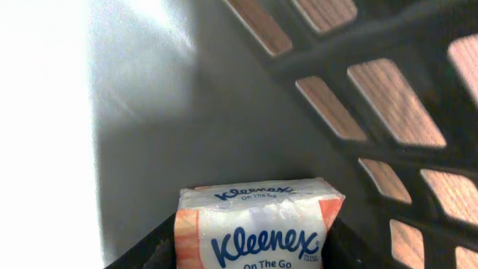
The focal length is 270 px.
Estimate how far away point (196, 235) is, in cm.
7.8
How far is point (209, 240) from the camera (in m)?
0.079
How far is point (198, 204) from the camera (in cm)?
8.1
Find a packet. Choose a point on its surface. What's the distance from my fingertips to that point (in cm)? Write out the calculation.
Where the fingertips would meet: pixel (248, 227), depth ≈ 9.5 cm
Packet: pixel (251, 226), depth ≈ 8.0 cm
Ahead = object depth - fingertip depth = 8.0 - 9.5 = -1.5 cm
Right of the fingertips ≈ 0.1 cm
Down from the fingertips ≈ -0.6 cm
Distance = sqrt(ahead^2 + right^2 + down^2) = sqrt((-1.5)^2 + 0.1^2 + (-0.6)^2) = 1.6 cm
